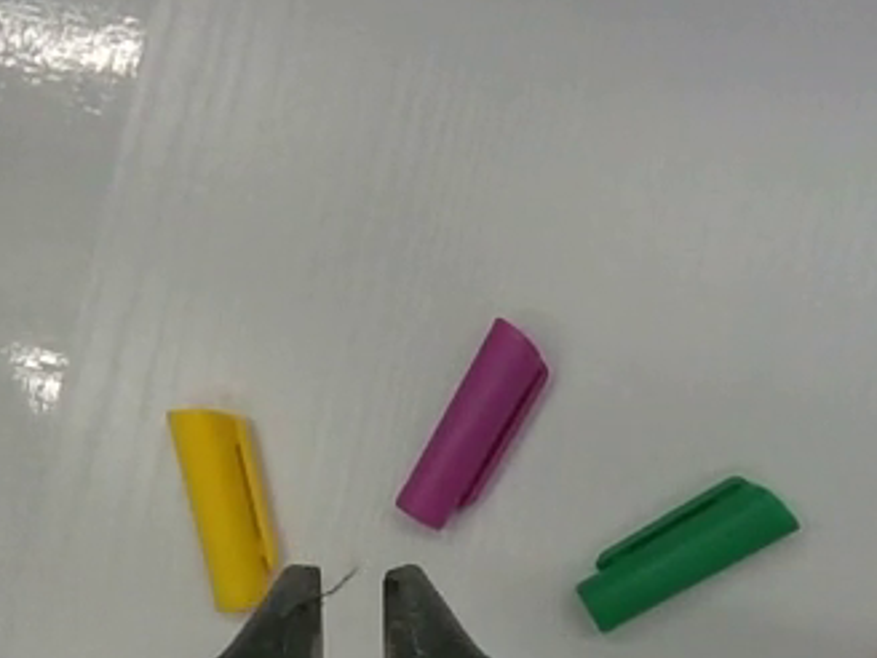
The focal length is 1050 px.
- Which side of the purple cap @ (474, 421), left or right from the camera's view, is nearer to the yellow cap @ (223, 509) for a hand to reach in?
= left
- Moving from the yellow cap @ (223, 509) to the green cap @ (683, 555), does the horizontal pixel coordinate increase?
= yes
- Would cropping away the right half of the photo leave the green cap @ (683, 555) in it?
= no
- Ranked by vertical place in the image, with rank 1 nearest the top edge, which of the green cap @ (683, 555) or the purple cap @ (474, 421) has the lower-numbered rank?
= the purple cap
